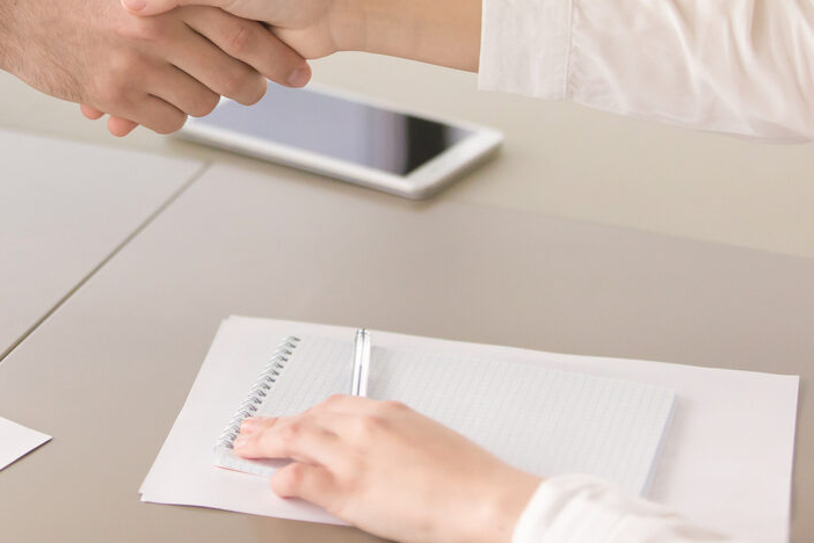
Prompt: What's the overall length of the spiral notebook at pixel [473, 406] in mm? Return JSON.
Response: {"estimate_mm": 219}

